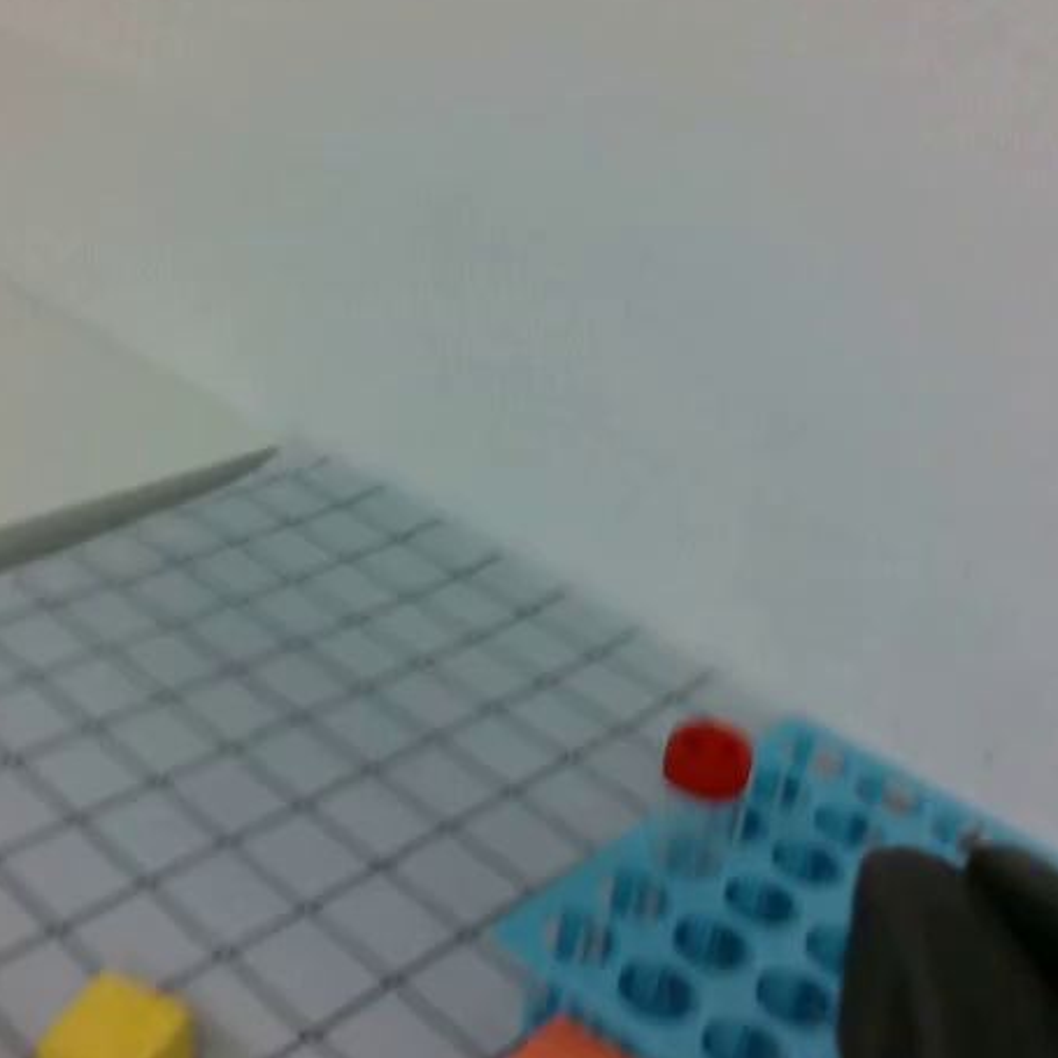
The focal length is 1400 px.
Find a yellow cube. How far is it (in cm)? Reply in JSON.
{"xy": [122, 1042], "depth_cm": 43.3}
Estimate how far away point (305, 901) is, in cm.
53.0
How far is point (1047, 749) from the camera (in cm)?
54.7
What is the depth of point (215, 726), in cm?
61.1
